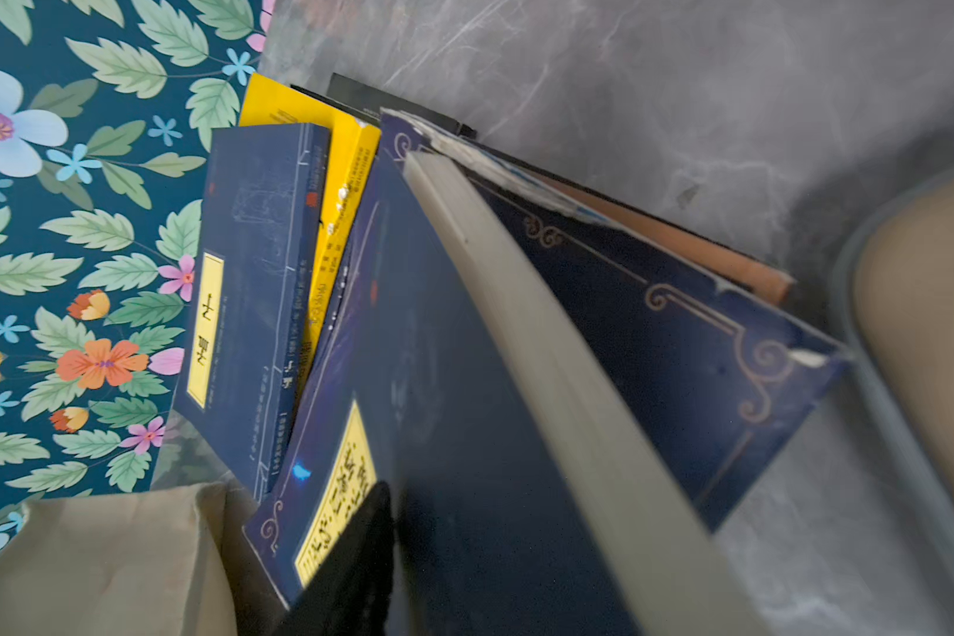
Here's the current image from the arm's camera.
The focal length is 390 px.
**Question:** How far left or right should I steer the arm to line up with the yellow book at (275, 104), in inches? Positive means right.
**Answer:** -4.4

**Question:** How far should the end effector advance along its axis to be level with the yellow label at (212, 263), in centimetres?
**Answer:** 16.5

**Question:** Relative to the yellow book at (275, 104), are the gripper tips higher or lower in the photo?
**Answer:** lower

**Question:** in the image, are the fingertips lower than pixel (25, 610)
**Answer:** no

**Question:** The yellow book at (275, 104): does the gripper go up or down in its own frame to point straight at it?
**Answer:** up

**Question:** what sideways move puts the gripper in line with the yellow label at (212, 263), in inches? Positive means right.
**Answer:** -6.3

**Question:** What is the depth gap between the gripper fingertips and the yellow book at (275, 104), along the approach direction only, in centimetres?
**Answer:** 18.6

